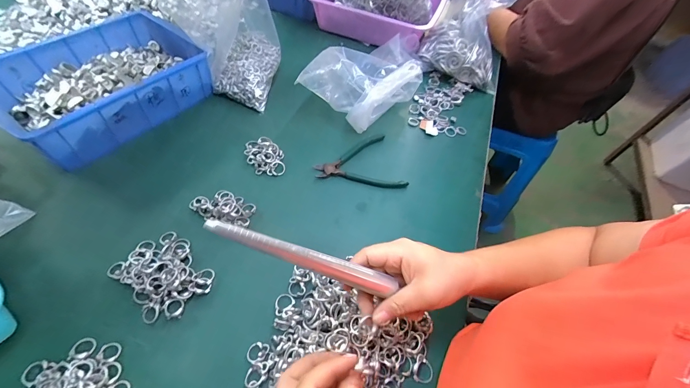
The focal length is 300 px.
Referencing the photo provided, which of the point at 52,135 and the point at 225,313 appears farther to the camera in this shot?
the point at 52,135

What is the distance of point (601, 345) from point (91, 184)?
1.985 feet

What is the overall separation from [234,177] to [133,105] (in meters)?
0.189

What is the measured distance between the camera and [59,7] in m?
0.643

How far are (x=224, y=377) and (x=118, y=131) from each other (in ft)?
1.317

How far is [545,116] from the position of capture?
0.824m

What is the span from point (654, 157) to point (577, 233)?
4.139 ft

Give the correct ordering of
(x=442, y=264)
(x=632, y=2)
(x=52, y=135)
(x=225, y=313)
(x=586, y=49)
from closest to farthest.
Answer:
(x=442, y=264) < (x=225, y=313) < (x=52, y=135) < (x=632, y=2) < (x=586, y=49)

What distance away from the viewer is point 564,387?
188 millimetres

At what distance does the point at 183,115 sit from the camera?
1.797 ft

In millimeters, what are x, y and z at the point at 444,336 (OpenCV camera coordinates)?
(118, 170, 354)

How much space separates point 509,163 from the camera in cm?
135.4

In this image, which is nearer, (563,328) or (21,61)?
(563,328)

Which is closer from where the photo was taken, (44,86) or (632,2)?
(44,86)

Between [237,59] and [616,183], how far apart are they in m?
1.602

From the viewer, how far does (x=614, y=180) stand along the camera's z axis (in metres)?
1.321

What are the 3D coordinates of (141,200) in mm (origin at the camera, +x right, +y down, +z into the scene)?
(-300, 10, 438)

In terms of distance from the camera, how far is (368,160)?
0.503 metres

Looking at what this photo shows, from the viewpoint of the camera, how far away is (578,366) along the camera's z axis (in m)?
0.189

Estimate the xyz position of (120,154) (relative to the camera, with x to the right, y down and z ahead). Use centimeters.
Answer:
(-36.8, -6.5, 48.9)

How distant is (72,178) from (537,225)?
1456mm

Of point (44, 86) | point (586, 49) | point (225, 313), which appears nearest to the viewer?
point (225, 313)

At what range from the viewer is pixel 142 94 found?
469 mm
